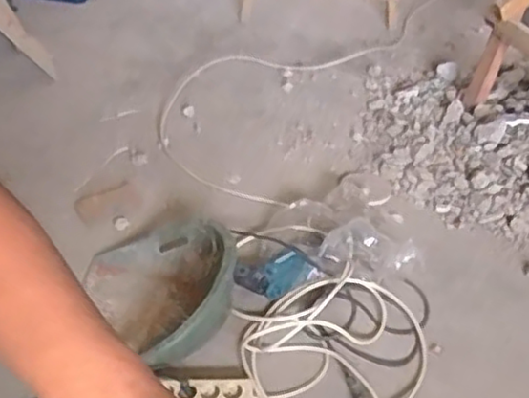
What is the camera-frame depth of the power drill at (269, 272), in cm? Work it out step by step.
Edges: (239, 285), (316, 265)
True size across the line of sight ≈ 18.5 cm
Size in pixels = √((316 − 239)² + (285 − 265)²) = 80 px
Focal length ≈ 670 px
Depth = focal length × true size / size in pixels = 670 × 18.5 / 80 = 154.9 cm
